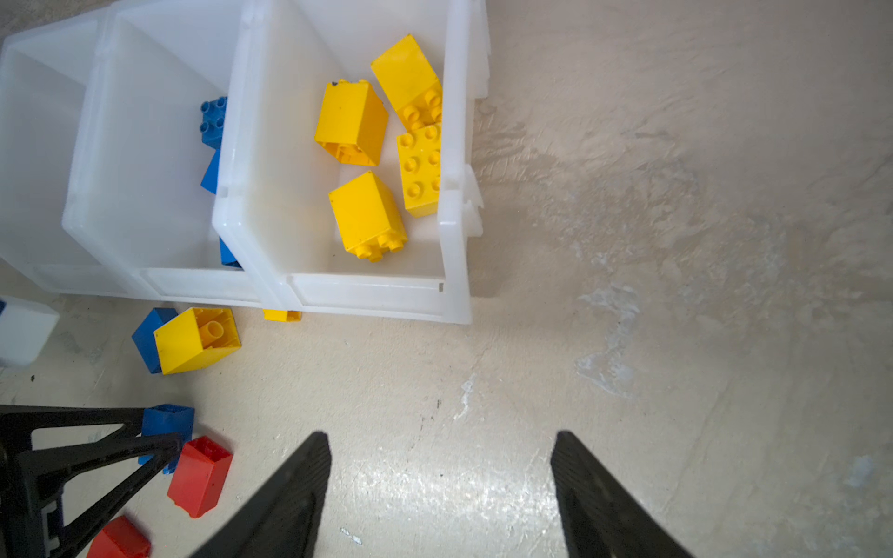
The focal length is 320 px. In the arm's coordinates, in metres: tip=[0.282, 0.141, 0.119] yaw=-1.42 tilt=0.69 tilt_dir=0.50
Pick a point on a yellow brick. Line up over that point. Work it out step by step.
Yellow brick: at (200, 338)
Where the gripper would land: (485, 391)
Error right in the picture: about -0.191 m
Error up in the picture: about 0.031 m
Picture right, in the arm's axes = (cos(yaw), sin(yaw)) = (cos(-1.42), sin(-1.42)) = (0.150, -0.989)
Picture up, in the arm's axes = (-sin(yaw), cos(yaw)) = (0.989, 0.150)
Move = error right * picture right + error up * picture up = -0.191 * (0.150, -0.989) + 0.031 * (0.989, 0.150) = (0.002, 0.194) m
Goal = tip + move = (0.282, 0.141) + (0.002, 0.194) = (0.284, 0.335) m
Length of the move = sqrt(0.002^2 + 0.194^2) = 0.194 m
Lined up before the move (within 0.02 m)? 0.194 >= 0.02, so no
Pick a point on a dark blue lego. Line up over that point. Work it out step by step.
Dark blue lego: at (147, 338)
Where the gripper would land: (485, 391)
Error right in the picture: about -0.266 m
Error up in the picture: about 0.031 m
Picture right, in the arm's axes = (cos(yaw), sin(yaw)) = (cos(-1.42), sin(-1.42)) = (0.150, -0.989)
Picture up, in the arm's axes = (-sin(yaw), cos(yaw)) = (0.989, 0.150)
Move = error right * picture right + error up * picture up = -0.266 * (0.150, -0.989) + 0.031 * (0.989, 0.150) = (-0.009, 0.268) m
Goal = tip + move = (0.282, 0.141) + (-0.009, 0.268) = (0.273, 0.409) m
Length of the move = sqrt((-0.009)^2 + 0.268^2) = 0.268 m
Lined up before the move (within 0.02 m)? 0.268 >= 0.02, so no
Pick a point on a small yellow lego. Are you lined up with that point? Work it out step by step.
Small yellow lego: at (364, 206)
Where the gripper would land: (485, 391)
Error right in the picture: about -0.064 m
Error up in the picture: about 0.105 m
Picture right, in the arm's axes = (cos(yaw), sin(yaw)) = (cos(-1.42), sin(-1.42)) = (0.150, -0.989)
Picture up, in the arm's axes = (-sin(yaw), cos(yaw)) = (0.989, 0.150)
Move = error right * picture right + error up * picture up = -0.064 * (0.150, -0.989) + 0.105 * (0.989, 0.150) = (0.094, 0.079) m
Goal = tip + move = (0.282, 0.141) + (0.094, 0.079) = (0.376, 0.220) m
Length of the move = sqrt(0.094^2 + 0.079^2) = 0.123 m
Lined up (within 0.02 m)? 0.123 >= 0.02, so no
